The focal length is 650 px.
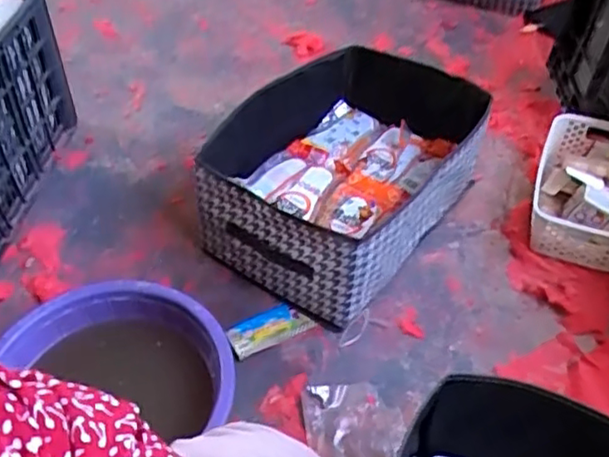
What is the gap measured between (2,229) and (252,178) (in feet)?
1.41

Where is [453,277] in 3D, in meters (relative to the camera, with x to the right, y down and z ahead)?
(0.236, 0.077, 1.019)

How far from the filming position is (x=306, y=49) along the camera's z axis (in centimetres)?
139.4

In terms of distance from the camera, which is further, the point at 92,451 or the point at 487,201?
the point at 487,201

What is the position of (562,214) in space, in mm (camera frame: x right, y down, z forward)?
(429, -23, 1063)

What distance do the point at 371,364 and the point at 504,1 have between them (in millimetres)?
1073

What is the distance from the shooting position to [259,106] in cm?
96.2

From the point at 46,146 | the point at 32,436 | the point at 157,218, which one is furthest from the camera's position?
the point at 46,146

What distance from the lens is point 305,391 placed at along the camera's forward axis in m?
0.85

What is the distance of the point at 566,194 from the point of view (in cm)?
106.9

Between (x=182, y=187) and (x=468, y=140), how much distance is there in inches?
18.81

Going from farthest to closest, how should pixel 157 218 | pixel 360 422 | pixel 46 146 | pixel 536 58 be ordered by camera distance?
1. pixel 536 58
2. pixel 46 146
3. pixel 157 218
4. pixel 360 422

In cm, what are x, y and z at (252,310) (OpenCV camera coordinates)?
(-7.8, 12.4, 98.0)

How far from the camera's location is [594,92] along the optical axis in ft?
3.88

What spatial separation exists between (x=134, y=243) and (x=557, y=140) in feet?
2.58

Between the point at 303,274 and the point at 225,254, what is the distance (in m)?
0.16

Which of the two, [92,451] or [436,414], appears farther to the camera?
[436,414]

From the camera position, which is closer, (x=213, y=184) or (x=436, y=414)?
(x=436, y=414)

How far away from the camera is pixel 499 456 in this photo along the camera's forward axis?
2.479 ft

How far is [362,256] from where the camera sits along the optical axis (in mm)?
831

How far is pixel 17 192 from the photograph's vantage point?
1117mm

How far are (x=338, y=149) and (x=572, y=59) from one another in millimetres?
515

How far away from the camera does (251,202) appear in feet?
2.85
